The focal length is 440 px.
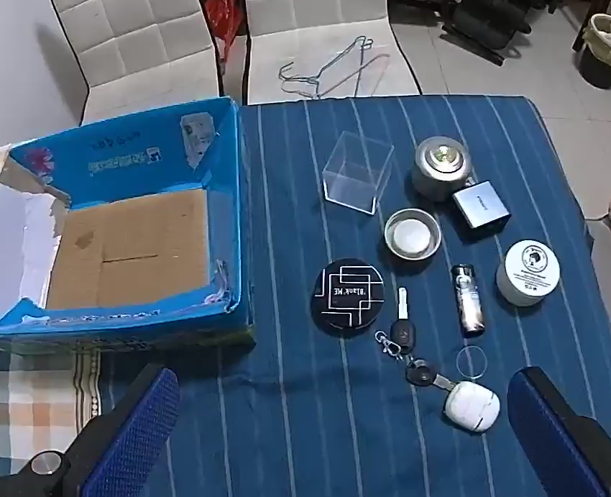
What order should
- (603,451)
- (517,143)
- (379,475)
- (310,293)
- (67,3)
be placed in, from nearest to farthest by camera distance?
(603,451) → (379,475) → (310,293) → (517,143) → (67,3)

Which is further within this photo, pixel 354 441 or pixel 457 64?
pixel 457 64

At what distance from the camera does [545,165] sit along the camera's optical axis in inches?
21.75

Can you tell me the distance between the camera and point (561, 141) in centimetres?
141.8

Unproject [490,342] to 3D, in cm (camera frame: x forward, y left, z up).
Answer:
(46.2, -20.7, -10.7)

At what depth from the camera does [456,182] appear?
1.663 feet

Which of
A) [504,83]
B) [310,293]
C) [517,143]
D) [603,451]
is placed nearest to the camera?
[603,451]

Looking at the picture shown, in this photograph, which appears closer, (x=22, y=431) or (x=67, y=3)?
(x=22, y=431)

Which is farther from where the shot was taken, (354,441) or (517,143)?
(517,143)

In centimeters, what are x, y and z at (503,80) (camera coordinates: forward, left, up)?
(156.6, -78.3, 67.6)

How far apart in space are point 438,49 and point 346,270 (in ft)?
5.063

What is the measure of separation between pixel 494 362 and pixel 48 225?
598mm

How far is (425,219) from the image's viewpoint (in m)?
0.508

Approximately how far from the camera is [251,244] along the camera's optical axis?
1.756ft

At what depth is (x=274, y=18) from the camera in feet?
3.647

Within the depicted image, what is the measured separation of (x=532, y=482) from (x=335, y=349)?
0.881 ft

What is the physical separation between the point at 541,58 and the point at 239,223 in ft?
5.936

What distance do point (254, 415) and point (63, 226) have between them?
0.373m

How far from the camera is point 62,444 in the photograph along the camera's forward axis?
43.8 cm

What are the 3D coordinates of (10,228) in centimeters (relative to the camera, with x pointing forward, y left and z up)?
(49.7, 39.4, 2.6)

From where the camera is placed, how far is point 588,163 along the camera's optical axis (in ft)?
4.496

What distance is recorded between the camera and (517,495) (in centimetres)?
38.3

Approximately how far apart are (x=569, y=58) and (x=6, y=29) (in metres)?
2.145
